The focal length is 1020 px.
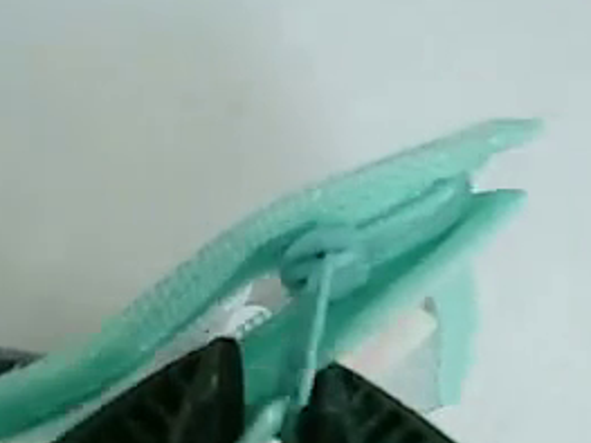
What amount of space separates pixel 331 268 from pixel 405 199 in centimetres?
1.9

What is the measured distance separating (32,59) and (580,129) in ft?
0.69

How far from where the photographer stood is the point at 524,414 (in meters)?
0.36

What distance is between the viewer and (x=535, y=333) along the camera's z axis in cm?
36.9

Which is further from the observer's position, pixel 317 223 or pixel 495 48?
pixel 495 48

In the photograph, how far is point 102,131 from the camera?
367mm

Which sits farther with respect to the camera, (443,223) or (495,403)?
(495,403)

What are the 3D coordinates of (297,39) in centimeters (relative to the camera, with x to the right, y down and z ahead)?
(0.1, -7.0, 39.1)

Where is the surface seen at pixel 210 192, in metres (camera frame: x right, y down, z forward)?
(-0.031, -0.011, 0.365)

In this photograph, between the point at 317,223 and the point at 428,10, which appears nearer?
the point at 317,223

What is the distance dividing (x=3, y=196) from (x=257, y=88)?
0.10 metres

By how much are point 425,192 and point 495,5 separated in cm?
26.5

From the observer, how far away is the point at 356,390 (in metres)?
0.13

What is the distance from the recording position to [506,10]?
41.0cm

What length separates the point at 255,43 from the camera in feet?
1.27

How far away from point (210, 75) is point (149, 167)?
0.04 m

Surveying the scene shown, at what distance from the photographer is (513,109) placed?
396 millimetres

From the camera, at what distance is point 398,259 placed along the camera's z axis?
16.4 cm

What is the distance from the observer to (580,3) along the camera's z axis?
0.42m

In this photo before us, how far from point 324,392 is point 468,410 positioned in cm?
23.9

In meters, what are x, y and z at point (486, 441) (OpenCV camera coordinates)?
(0.065, 0.075, 0.353)
